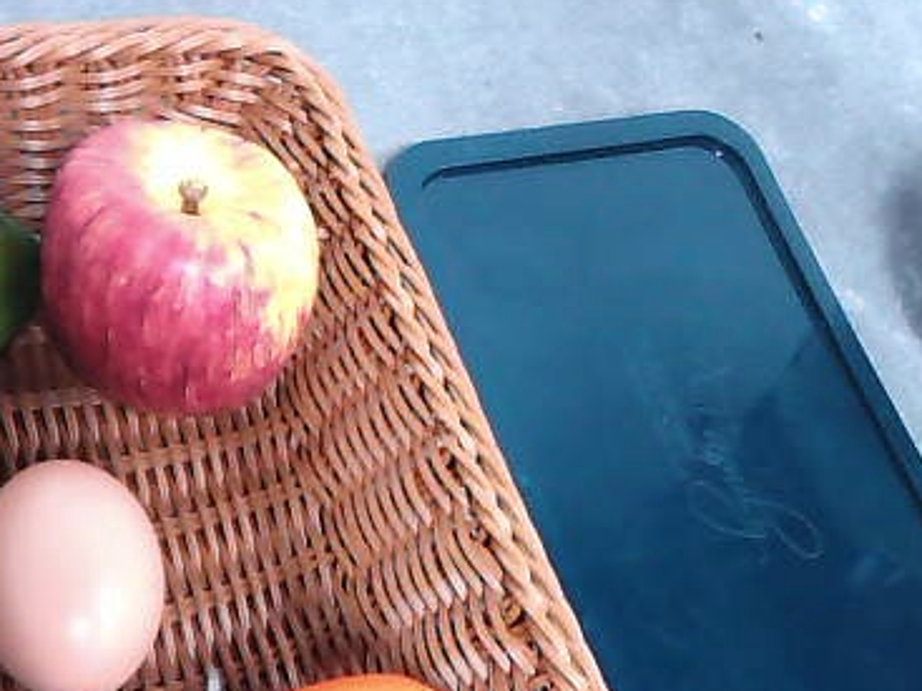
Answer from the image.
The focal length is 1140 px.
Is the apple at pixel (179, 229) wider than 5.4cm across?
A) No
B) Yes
B) Yes
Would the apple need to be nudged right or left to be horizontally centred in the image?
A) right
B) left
A) right
